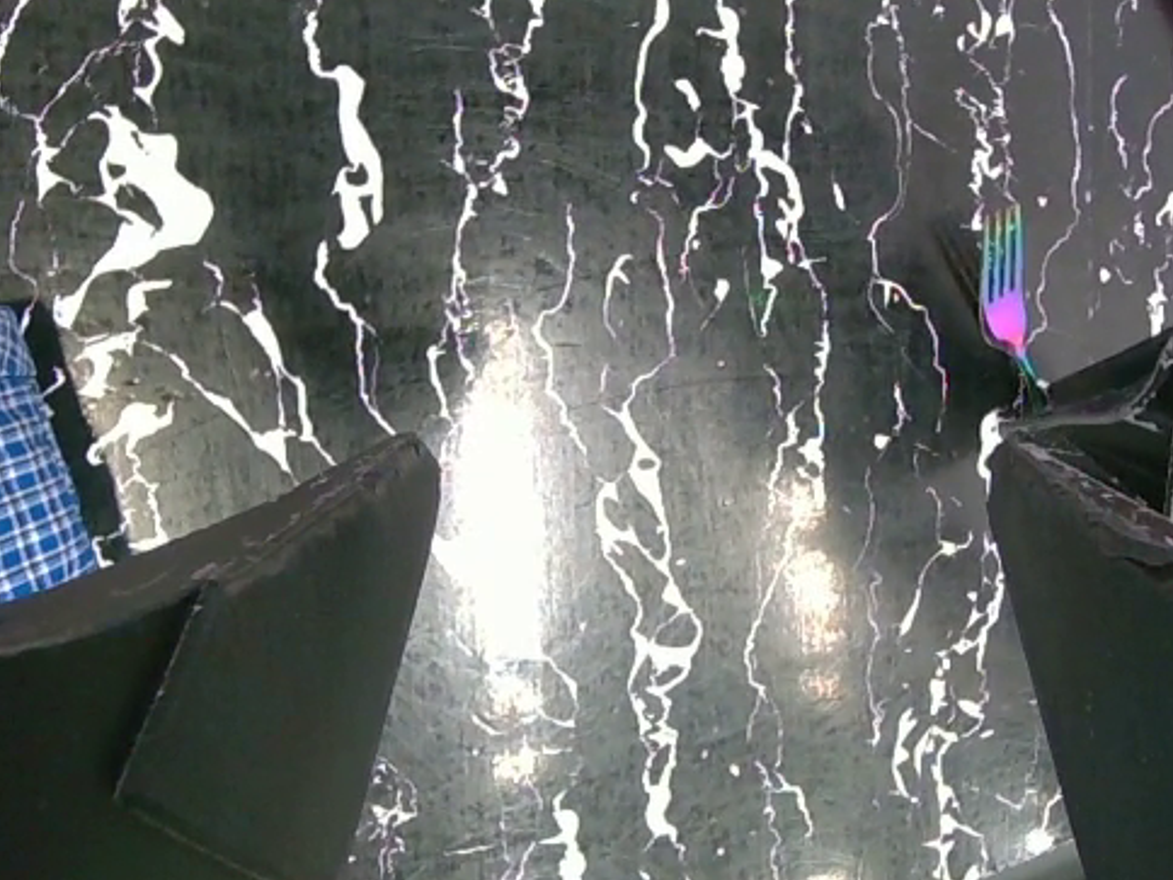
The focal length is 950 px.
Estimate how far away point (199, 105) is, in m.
0.258
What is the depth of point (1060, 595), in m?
0.120
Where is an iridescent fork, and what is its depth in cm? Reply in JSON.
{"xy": [1004, 304], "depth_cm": 38.9}
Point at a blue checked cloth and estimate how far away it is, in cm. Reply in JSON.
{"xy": [18, 534], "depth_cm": 21.0}
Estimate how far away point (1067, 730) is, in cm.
11.8
